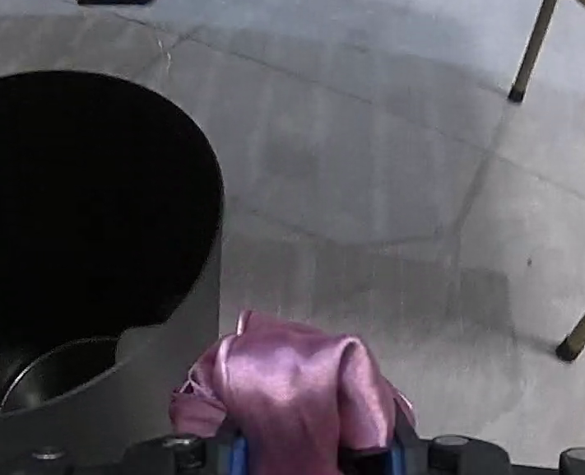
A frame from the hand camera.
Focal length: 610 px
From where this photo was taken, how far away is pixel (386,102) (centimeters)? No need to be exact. about 78 cm
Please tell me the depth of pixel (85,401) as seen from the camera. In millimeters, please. about 213 mm
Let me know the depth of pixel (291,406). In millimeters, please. about 118 mm
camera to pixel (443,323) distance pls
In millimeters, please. about 568 mm
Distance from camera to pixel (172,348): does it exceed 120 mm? yes
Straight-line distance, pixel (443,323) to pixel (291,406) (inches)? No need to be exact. about 19 in
